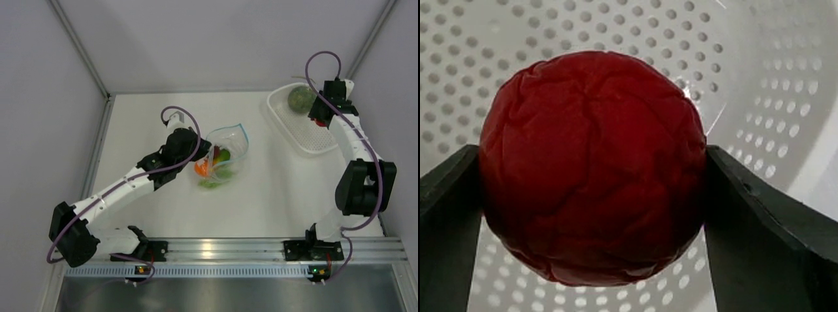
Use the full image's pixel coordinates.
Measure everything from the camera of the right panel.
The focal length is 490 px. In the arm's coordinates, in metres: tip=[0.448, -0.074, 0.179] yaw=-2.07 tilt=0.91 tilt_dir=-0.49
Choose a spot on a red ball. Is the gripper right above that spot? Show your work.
Red ball: pixel (593, 160)
Going straight down, the gripper lands at: (593, 155)
Offset right in the picture ≈ 0.000 m
Offset up in the picture ≈ 0.002 m
Picture right, in the arm's axes = (cos(yaw), sin(yaw)) = (cos(-2.07), sin(-2.07)) = (-0.479, -0.878)
Picture up, in the arm's axes = (-sin(yaw), cos(yaw)) = (0.878, -0.479)
Move = offset right * picture right + offset up * picture up = 0.000 * (-0.479, -0.878) + 0.002 * (0.878, -0.479) = (0.002, -0.001) m
New position = tip + move = (0.448, -0.074) + (0.002, -0.001) = (0.450, -0.075) m
Length of the move = sqrt(0.002^2 + (-0.001)^2) = 0.002 m
Lined up (within 0.02 m)? 0.002 < 0.02, so yes
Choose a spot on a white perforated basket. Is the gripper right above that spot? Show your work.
White perforated basket: pixel (758, 34)
Going straight down, the gripper lands at: (593, 155)
Offset right in the picture ≈ 0.094 m
Offset up in the picture ≈ 0.058 m
Picture right, in the arm's axes = (cos(yaw), sin(yaw)) = (cos(-2.07), sin(-2.07)) = (-0.479, -0.878)
Picture up, in the arm's axes = (-sin(yaw), cos(yaw)) = (0.878, -0.479)
Move = offset right * picture right + offset up * picture up = 0.094 * (-0.479, -0.878) + 0.058 * (0.878, -0.479) = (0.006, -0.110) m
New position = tip + move = (0.448, -0.074) + (0.006, -0.110) = (0.454, -0.184) m
Length of the move = sqrt(0.006^2 + (-0.110)^2) = 0.110 m
Lined up (within 0.02 m)? 0.110 >= 0.02, so no
